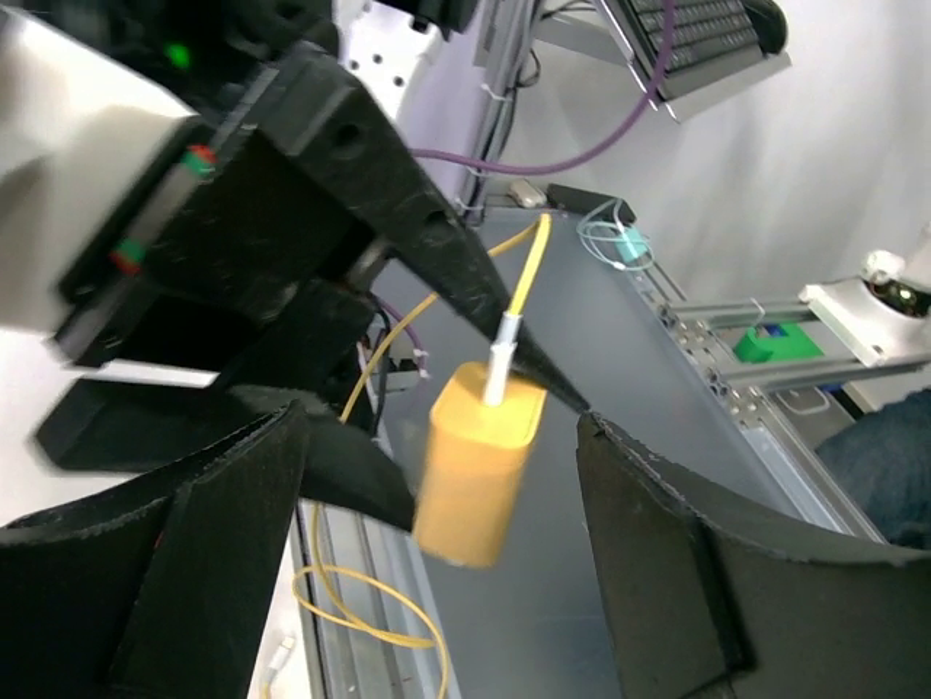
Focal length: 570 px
Q: Is the yellow plug near (480, 444)'s width under 1.1 centimetres?
A: no
Q: How long is the yellow plug near (480, 444) physically?
A: 4.4 centimetres, roughly.
